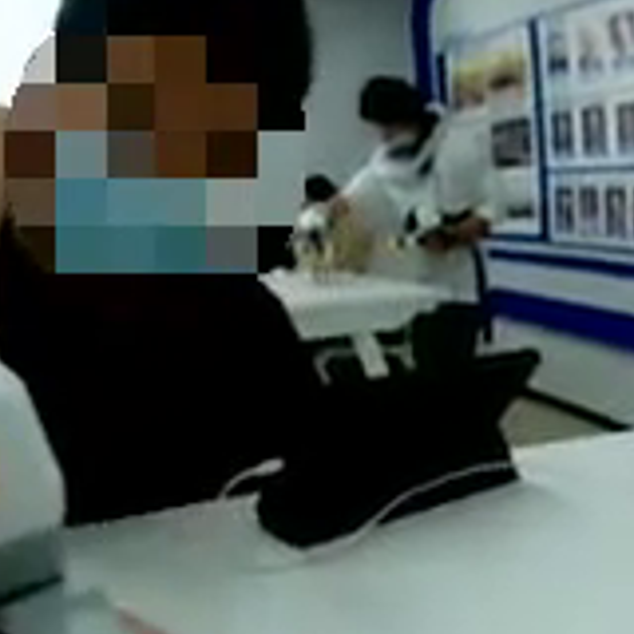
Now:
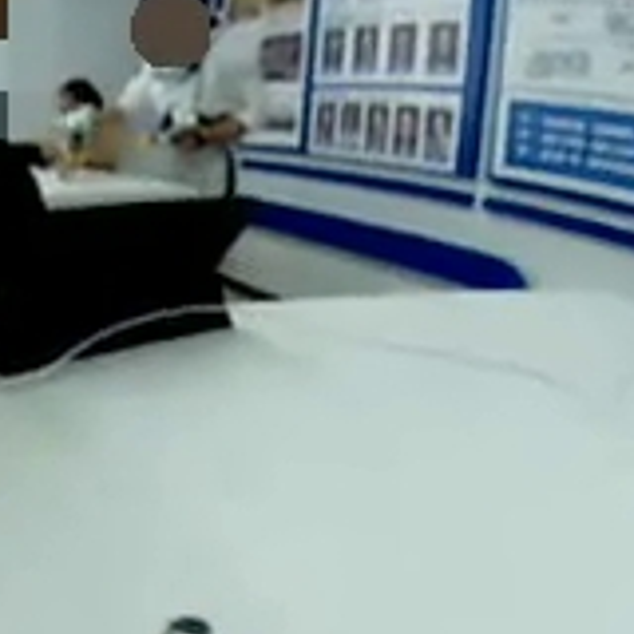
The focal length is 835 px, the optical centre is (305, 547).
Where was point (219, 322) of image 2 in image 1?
[507, 477]
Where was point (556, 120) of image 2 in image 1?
out of view
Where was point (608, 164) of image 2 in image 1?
out of view
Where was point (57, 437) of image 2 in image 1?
[367, 629]
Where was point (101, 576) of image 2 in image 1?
out of view
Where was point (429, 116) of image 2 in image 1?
out of view
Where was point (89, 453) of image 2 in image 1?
out of view
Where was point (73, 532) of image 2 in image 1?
out of view
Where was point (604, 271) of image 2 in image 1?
out of view
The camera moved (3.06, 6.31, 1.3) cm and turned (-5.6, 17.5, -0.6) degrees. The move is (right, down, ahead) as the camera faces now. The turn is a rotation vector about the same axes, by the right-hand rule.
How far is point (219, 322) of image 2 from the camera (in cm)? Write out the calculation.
Match in image 1: (507, 477)
Lens distortion: too large to triangulate
Depth by eye ≈ 69.4 cm
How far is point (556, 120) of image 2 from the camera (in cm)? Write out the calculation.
Match in image 1: out of view, so can't triangulate
Depth by eye ≈ 234.2 cm
